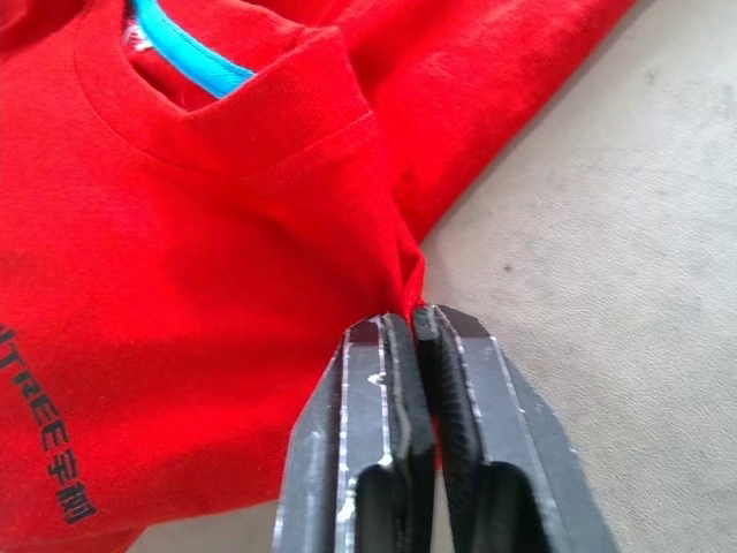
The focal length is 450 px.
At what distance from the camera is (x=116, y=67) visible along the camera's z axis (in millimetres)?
127

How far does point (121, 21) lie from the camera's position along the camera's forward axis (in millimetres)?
132

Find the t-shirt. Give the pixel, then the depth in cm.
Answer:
[174, 334], 10.7 cm

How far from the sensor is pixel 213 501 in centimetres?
10.1

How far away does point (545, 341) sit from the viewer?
0.105 meters

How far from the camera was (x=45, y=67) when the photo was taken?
0.455ft

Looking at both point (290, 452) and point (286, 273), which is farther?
point (286, 273)

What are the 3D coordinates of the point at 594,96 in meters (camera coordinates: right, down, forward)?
(0.060, -0.047, 0.119)

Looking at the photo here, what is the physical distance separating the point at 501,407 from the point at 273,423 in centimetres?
5.4

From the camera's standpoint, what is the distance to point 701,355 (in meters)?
0.096

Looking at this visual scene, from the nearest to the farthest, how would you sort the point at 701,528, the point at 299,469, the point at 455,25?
the point at 299,469 < the point at 701,528 < the point at 455,25

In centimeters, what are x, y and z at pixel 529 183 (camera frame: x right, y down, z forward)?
(4.2, -2.3, 11.7)

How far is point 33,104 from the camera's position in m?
0.135

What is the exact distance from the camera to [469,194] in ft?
0.372

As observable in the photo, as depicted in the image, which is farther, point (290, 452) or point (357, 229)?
point (357, 229)

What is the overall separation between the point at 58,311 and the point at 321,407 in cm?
8.2

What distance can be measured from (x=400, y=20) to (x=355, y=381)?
0.302 feet

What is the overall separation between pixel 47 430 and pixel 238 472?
0.048 m
